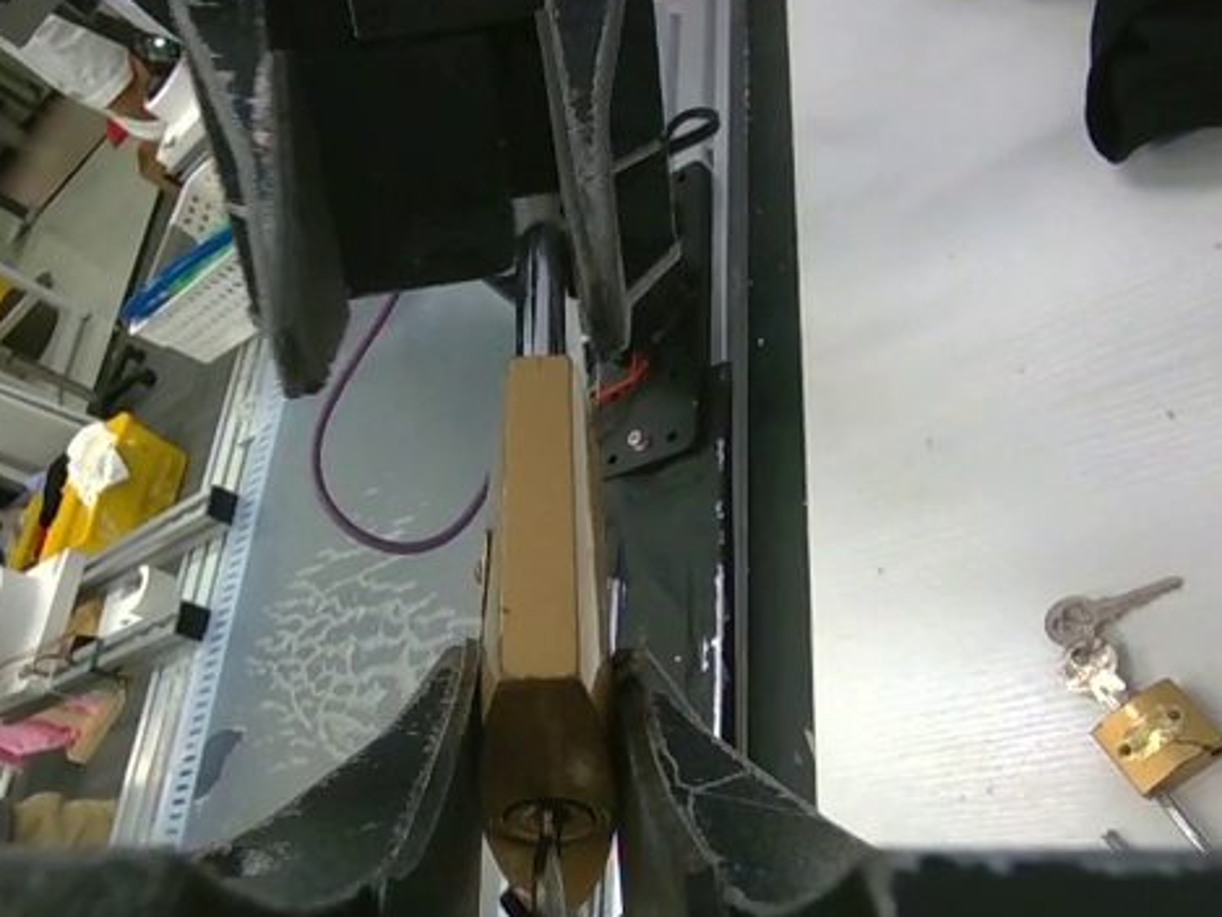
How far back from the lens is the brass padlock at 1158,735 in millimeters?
314 millimeters

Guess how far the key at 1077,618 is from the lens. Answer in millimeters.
353 millimeters

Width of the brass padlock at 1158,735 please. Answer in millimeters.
30 millimeters

